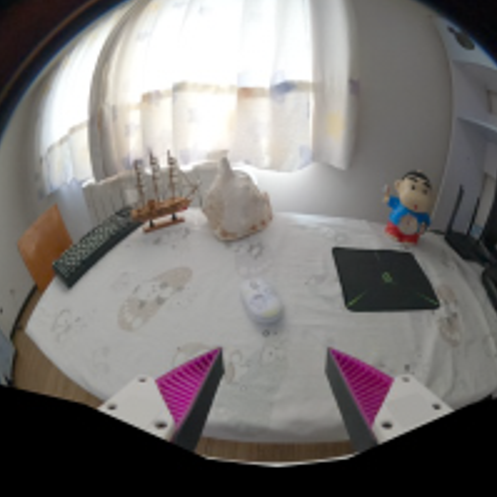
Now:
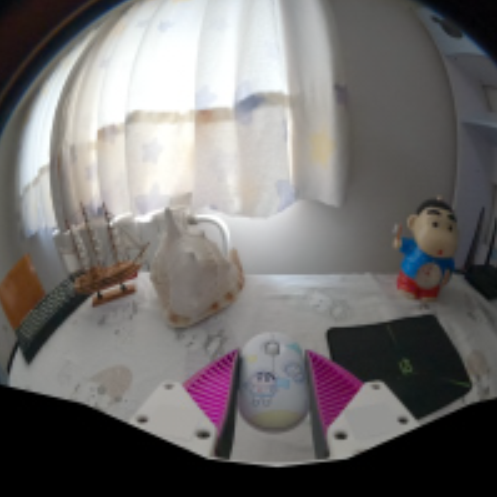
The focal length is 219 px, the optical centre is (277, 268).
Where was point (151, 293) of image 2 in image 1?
[200, 220]
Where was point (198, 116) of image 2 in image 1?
[240, 91]
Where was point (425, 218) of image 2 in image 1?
[407, 182]
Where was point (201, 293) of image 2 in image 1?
[247, 216]
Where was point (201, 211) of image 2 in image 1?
[235, 164]
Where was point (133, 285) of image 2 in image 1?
[182, 217]
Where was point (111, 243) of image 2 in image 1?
[170, 181]
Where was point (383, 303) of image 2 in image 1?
[373, 239]
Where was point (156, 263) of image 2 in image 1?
[211, 195]
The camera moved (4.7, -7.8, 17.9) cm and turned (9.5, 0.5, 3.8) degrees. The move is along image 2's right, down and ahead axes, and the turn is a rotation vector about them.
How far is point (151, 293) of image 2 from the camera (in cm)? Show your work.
In image 1: (200, 220)
Lens distortion: too large to triangulate
Depth ≈ 43.9 cm
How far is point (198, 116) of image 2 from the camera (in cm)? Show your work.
In image 1: (240, 91)
Lens distortion: too large to triangulate
Depth ≈ 44.2 cm
